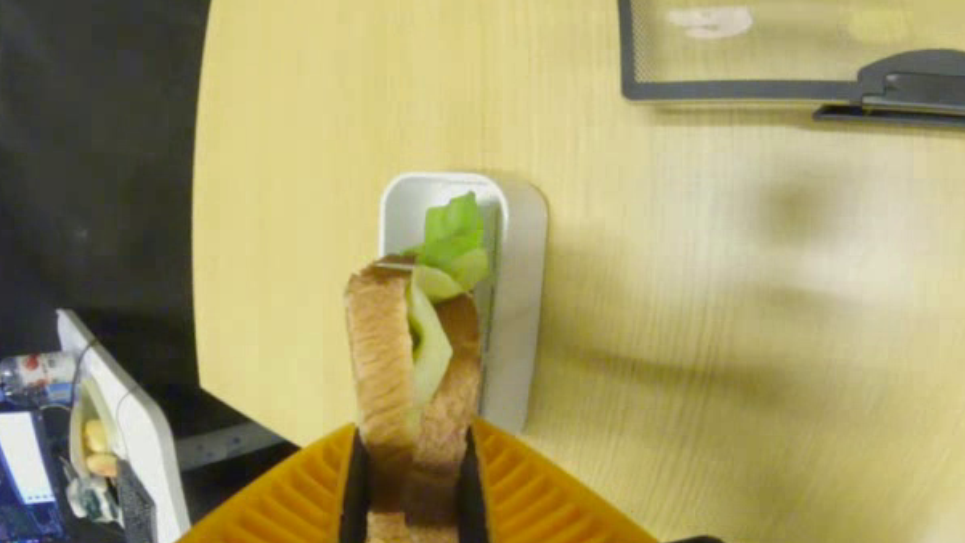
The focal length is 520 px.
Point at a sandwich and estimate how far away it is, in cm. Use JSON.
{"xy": [403, 359], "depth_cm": 12.5}
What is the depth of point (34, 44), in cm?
57.8
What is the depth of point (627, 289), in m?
0.226
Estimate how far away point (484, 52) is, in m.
0.270
